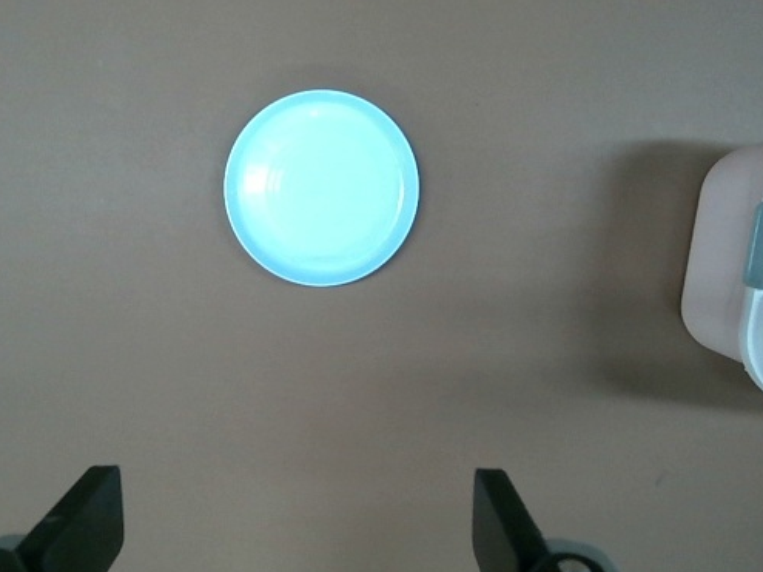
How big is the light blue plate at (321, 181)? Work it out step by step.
Physical size ≈ 18.6 cm
Edges: (322, 90), (322, 286)
Apparent size = 286 − 90 = 196 px
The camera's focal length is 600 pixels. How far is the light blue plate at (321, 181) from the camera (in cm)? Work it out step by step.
Distance from the camera = focal length × physical size / apparent size = 600 × 18.6 / 196 = 56.9 cm
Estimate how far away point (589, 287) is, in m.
0.592
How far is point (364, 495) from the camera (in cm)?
61.4
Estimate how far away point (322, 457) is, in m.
0.611
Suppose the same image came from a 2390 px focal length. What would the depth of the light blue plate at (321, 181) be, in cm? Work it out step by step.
Distance from the camera = focal length × physical size / apparent size = 2390 × 18.6 / 196 = 226.8 cm
